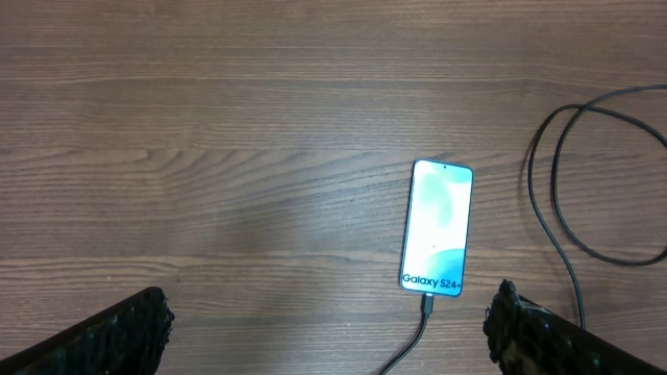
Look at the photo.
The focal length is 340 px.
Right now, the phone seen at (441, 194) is 34.4 centimetres from the gripper tips.
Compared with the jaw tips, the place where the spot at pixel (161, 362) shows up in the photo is lower.
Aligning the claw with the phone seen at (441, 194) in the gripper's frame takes 13.0 centimetres to the right and 11.6 centimetres down.
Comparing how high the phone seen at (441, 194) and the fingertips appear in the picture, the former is higher.
